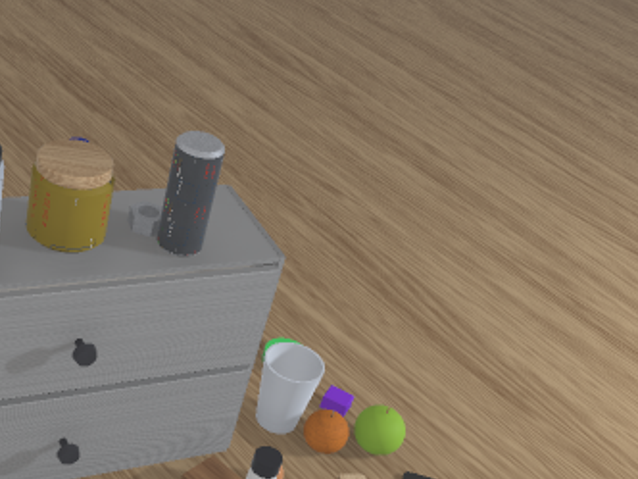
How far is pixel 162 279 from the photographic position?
112.5 centimetres

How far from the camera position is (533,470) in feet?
4.93

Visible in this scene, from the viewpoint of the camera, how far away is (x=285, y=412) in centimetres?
139.4

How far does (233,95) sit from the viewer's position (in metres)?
2.27

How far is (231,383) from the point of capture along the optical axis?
1.28 meters

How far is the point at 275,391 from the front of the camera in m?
1.38

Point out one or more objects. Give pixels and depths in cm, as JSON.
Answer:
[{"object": "cup", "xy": [283, 393], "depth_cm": 137.1}, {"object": "jar", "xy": [70, 195], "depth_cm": 105.9}, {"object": "nut", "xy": [145, 218], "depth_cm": 116.3}]
